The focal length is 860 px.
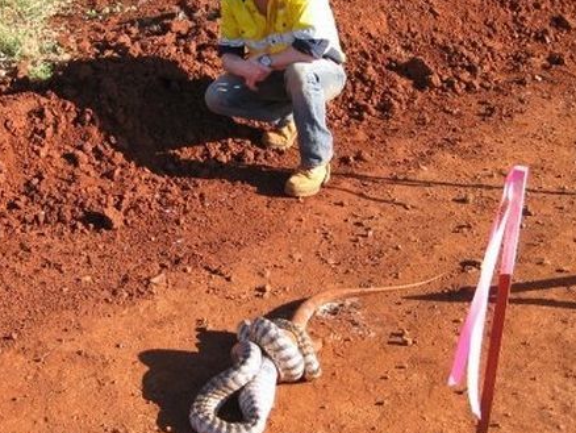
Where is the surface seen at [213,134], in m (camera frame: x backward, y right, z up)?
(-5.70, -0.50, 0.55)

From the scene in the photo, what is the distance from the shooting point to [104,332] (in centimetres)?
404

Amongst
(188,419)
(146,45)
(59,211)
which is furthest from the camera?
(146,45)

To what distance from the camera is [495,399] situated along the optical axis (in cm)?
364

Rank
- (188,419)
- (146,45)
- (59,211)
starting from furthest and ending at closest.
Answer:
(146,45) > (59,211) > (188,419)

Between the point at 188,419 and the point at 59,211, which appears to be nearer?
the point at 188,419

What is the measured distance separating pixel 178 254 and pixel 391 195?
1.39 m

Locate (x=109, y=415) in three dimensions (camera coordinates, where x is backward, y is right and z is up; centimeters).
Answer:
(-356, -74, -82)

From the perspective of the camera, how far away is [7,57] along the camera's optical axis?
21.9 ft

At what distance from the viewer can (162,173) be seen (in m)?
5.32

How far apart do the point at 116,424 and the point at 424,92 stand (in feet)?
12.9

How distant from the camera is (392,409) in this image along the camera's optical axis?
360 cm

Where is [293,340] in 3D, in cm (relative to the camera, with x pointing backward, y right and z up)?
(-379, 2, -54)

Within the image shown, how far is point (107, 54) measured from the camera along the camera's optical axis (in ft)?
20.5

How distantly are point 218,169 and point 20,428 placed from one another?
236 cm

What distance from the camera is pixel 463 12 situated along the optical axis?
25.5ft

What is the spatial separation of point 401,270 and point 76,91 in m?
2.45

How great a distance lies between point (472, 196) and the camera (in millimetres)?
5212

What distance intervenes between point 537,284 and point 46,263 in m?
2.53

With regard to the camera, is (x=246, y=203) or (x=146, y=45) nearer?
(x=246, y=203)

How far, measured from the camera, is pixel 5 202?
16.0ft

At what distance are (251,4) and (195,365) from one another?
2.23m
